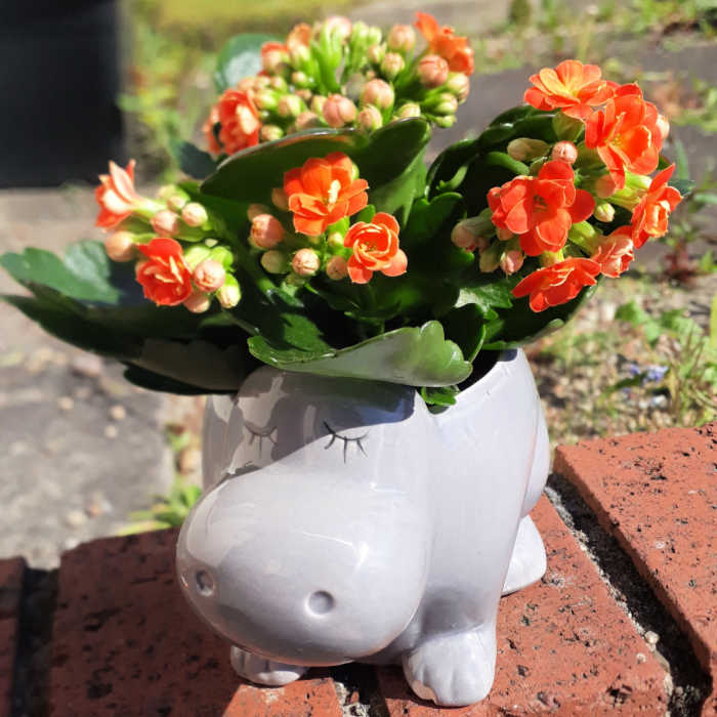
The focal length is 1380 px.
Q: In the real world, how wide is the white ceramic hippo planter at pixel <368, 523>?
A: 8.4 centimetres.
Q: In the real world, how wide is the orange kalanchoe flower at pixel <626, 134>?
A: 2.1 centimetres.
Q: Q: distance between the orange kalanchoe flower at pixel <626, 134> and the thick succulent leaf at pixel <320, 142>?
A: 6.6 centimetres.
